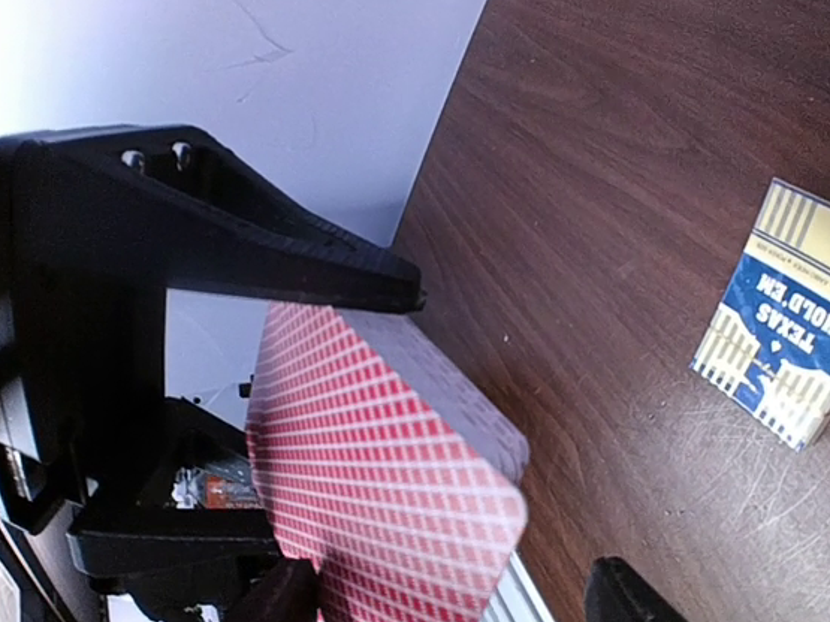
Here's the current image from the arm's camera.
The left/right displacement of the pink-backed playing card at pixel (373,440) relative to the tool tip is 0.013 m left.
